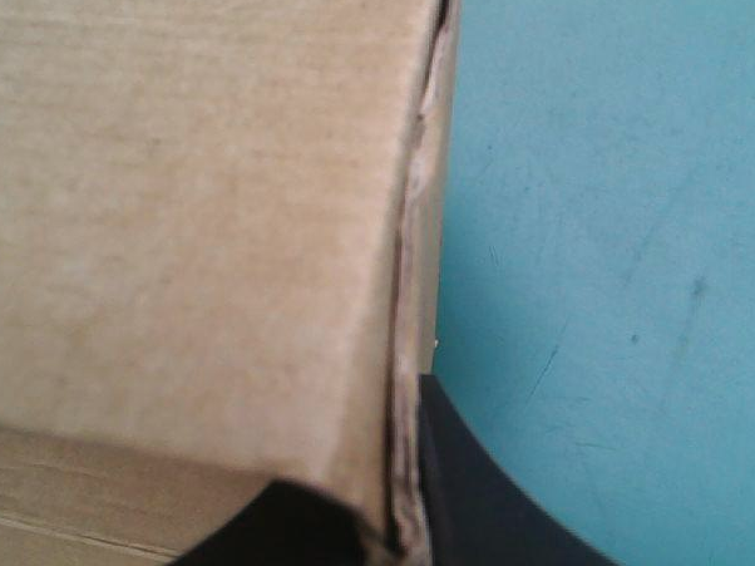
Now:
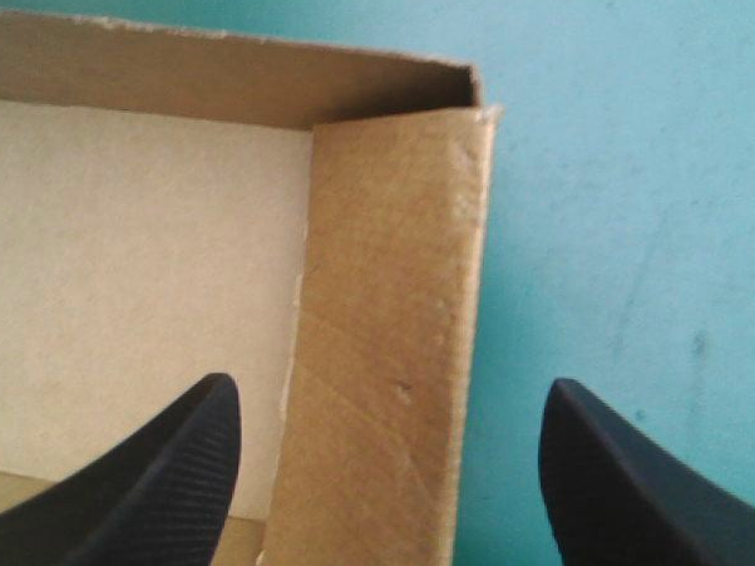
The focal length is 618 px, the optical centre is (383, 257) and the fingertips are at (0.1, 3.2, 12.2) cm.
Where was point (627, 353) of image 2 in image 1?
[635, 285]
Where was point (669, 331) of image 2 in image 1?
[674, 272]
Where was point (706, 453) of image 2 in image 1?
[683, 381]
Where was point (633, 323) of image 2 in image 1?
[645, 260]
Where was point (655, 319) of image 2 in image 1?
[664, 260]
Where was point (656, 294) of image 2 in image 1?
[669, 239]
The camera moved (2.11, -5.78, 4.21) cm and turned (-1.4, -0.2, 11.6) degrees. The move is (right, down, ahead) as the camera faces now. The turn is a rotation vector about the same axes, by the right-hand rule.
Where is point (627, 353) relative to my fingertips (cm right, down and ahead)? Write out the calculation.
Same point in image 1: (635, 285)
Lens distortion: small
Without the rotation = (635, 285) rotated by (1.4, 0.2, -11.6) degrees = (637, 218)
Shift in y = 218 - 353 = -135 px
Pixels from centre = 218 - 257 = -39 px
Depth = (focal length × move down - pixels from centre × move ahead) / shift = (618 × (-5.78) - (-39) × 4.21) / (-135) = (-3572.04 - (-164.19)) / (-135) = -3407.85 / (-135) = 25.2 cm
Right of the camera = (x - centre x) × depth / focal length = (627 - 383) × 25.2 / 618 = 9.9 cm
Down from the camera = (y - centre y) × depth / focal length = (353 - 257) × 25.2 / 618 = 3.9 cm
Offset = (right, down, depth) - fingertips = (9.9, 3.9, 25.2) - (0.1, 3.2, 12.2) = (9.8, 0.7, 13.0) cm
Would closing now pinch that exact spot? no
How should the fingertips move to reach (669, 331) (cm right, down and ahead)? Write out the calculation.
Same point in image 1: (674, 272)
Lens distortion: small
Without the rotation = (674, 272) rotated by (1.4, 0.2, -11.6) degrees = (672, 198)
Shift in y = 198 - 331 = -133 px
Pixels from centre = 198 - 257 = -59 px
Depth = (focal length × move down - pixels from centre × move ahead) / shift = (618 × (-5.78) - (-59) × 4.21) / (-133) = (-3572.04 - (-248.39)) / (-133) = -3323.65 / (-133) = 25.0 cm
Right of the camera ≈ 11.4 cm
Down from the camera ≈ 3.0 cm
Offset = (right, down, depth) - fingertips = (11.4, 3.0, 25.0) - (0.1, 3.2, 12.2) = (11.3, -0.2, 12.8) cm
Would closing now pinch that exact spot? no
